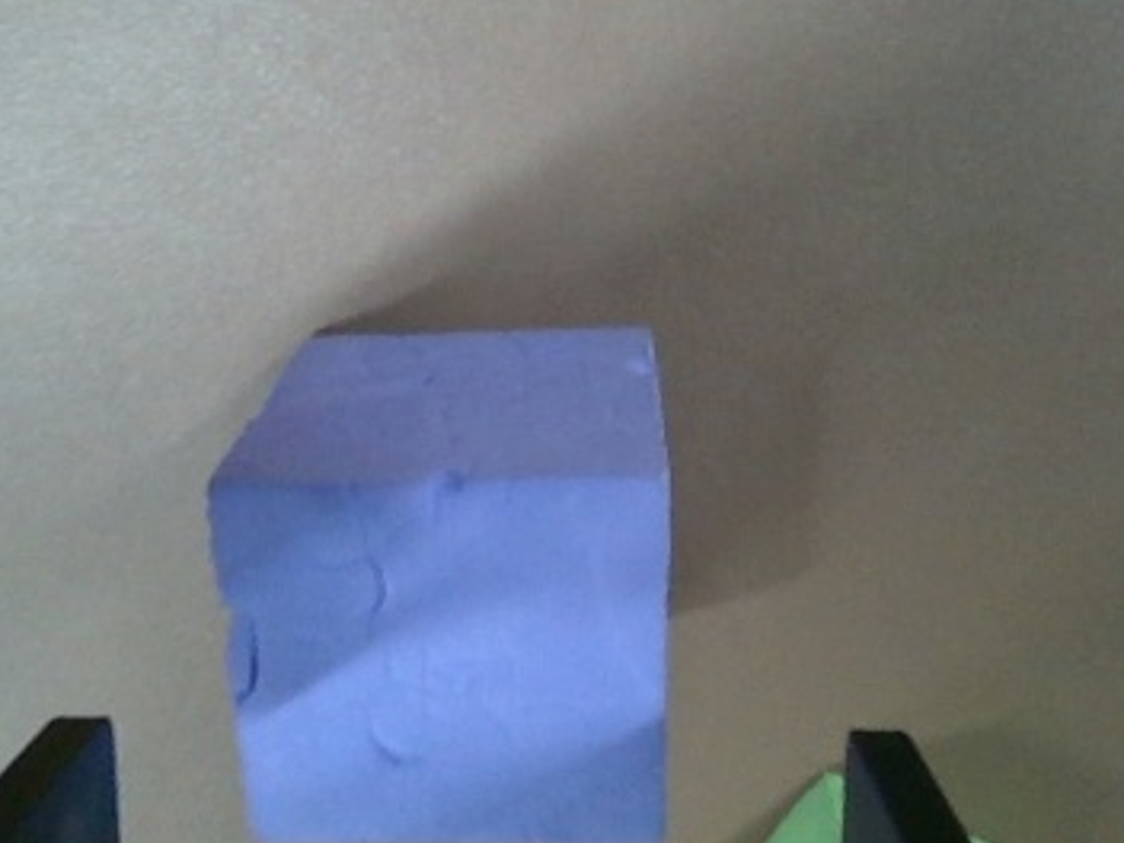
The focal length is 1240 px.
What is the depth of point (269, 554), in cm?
16.3
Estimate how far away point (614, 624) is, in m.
0.165
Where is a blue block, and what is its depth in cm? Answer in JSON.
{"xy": [439, 512], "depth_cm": 16.0}
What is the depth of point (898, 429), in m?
0.220
